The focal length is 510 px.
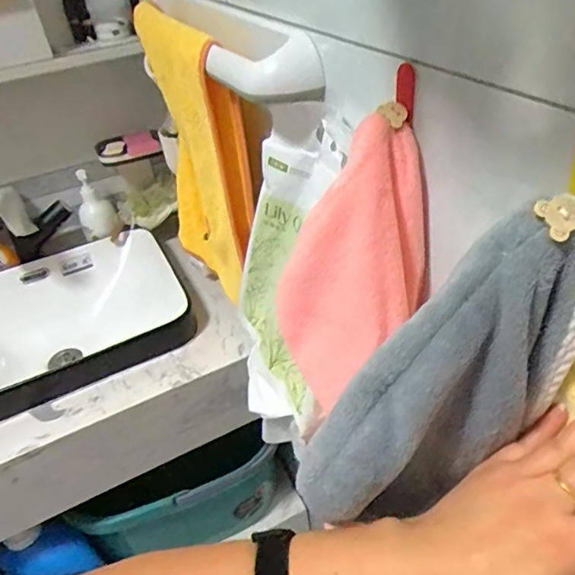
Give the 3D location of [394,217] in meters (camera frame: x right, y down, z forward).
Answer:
(0.073, -0.048, 0.347)

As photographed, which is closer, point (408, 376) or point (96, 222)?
point (408, 376)

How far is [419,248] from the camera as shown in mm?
369

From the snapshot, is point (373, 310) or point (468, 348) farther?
point (373, 310)

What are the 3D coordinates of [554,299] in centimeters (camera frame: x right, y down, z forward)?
(13.1, 0.6, 25.0)

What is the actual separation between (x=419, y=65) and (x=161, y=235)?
71.3 cm

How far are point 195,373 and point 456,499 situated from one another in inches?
20.13

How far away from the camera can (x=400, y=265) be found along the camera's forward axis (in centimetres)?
36.1

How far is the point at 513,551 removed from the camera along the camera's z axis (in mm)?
272

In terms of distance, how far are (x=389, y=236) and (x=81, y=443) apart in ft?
1.836

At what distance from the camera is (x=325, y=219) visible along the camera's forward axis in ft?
1.176

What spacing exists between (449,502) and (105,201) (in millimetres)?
807

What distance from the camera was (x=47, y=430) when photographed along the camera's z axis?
68.8 cm

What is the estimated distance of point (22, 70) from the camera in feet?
2.126

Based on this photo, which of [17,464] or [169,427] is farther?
[169,427]

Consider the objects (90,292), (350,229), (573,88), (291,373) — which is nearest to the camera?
(573,88)

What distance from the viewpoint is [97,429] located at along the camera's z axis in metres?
0.707

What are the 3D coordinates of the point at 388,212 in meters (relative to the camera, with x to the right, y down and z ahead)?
(0.068, -0.051, 0.344)

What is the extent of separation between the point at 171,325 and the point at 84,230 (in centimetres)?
30.0

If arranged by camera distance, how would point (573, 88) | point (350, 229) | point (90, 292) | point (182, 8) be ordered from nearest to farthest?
point (573, 88)
point (350, 229)
point (182, 8)
point (90, 292)

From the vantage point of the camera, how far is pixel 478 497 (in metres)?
0.294

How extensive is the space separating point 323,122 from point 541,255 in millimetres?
255

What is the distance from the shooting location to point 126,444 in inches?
29.36
